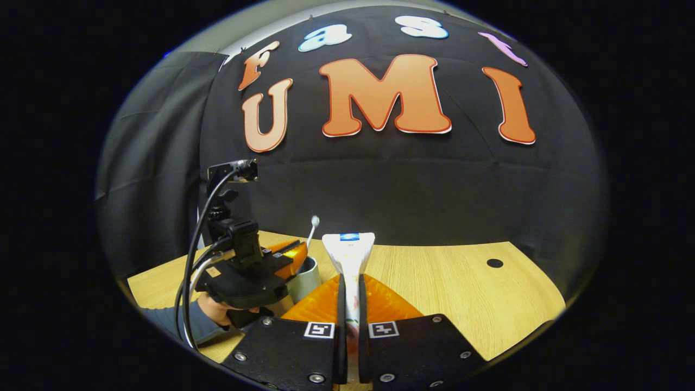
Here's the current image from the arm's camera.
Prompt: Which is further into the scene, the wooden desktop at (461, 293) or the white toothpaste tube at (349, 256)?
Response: The wooden desktop.

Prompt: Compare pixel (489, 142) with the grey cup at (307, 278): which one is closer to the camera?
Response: The grey cup at (307, 278).

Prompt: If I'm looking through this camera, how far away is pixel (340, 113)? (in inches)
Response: 17.2 inches.

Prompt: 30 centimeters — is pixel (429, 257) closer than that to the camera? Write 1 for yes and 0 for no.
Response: 0

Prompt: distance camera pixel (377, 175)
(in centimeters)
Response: 46.8 centimeters.

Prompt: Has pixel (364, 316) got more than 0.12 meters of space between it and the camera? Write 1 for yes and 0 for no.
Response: 0

